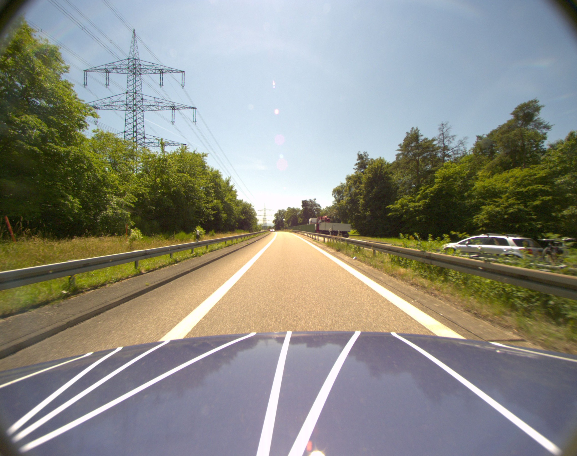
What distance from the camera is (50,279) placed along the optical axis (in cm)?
402

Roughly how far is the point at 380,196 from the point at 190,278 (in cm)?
3476

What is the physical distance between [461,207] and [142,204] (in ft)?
121

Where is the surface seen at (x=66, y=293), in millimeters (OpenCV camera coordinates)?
(-4923, 1393, 4472)

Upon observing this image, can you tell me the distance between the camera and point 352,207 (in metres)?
41.6

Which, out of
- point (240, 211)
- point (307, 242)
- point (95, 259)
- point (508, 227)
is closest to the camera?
point (95, 259)

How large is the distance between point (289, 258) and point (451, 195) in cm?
3123

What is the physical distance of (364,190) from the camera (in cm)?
3881

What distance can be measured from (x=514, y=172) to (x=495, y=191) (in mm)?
2459

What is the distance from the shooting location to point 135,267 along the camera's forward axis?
661 cm

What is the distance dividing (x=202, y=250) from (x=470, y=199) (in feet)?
112

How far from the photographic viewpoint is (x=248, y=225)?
2187 inches

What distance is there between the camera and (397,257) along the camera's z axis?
21.0 feet

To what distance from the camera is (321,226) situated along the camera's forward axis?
32.9m

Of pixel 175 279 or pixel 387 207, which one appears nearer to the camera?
pixel 175 279

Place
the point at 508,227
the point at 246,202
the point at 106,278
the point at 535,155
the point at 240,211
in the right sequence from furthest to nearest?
1. the point at 246,202
2. the point at 240,211
3. the point at 535,155
4. the point at 508,227
5. the point at 106,278

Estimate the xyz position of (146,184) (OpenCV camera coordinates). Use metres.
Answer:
(-13.32, -4.21, 18.85)

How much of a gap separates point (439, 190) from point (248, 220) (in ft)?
144

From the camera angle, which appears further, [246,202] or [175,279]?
[246,202]

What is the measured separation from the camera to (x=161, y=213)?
2357 centimetres

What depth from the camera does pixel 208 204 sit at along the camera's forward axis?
30703mm

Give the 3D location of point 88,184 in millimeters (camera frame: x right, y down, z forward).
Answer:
(-12832, -2944, 12898)

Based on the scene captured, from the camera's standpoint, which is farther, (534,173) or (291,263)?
(534,173)
